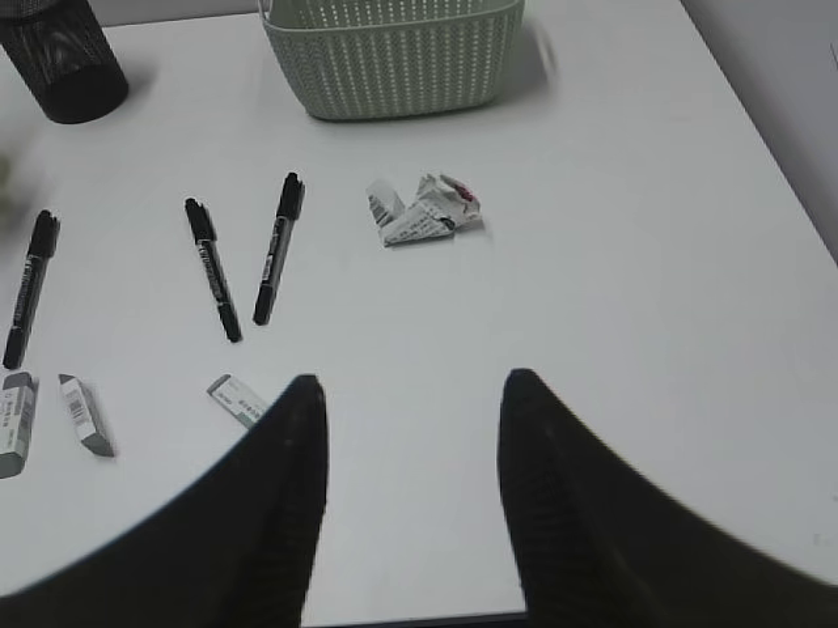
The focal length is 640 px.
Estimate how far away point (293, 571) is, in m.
0.094
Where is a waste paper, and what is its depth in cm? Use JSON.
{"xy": [422, 209], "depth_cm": 43.8}
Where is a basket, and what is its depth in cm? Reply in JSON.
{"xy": [394, 59], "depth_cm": 47.7}
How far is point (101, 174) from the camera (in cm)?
51.7
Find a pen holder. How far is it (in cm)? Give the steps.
Position in the image: (59, 52)
Opposite edges: (19, 74), (103, 33)
Size in the image = √((103 − 19)² + (74 − 33)²) = 93 px
True size ≈ 7.6 cm
Distance from the camera = focal length × true size / size in the image = 640 × 7.6 / 93 = 52.3 cm
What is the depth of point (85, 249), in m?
0.468
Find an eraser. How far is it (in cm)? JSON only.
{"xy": [242, 402], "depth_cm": 36.6}
